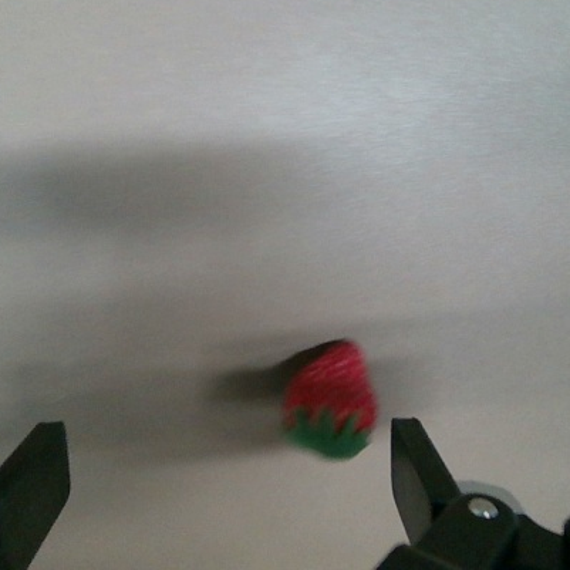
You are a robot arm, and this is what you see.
Q: The strawberry seen at (330, 402): nearer than 20 millimeters to the end effector's fingertips?
A: Yes
B: No
A: B
